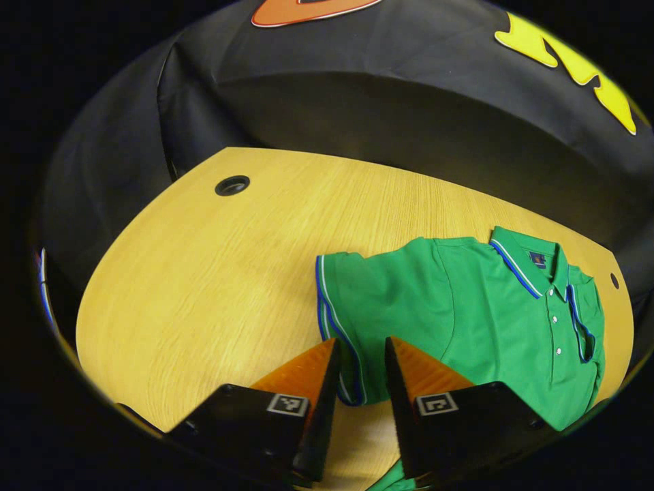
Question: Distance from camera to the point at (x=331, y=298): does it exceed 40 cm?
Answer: no

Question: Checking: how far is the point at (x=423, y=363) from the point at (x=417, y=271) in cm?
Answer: 10.1 cm

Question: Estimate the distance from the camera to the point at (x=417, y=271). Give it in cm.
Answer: 17.6 cm

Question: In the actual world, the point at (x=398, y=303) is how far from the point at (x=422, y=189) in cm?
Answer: 19.7 cm

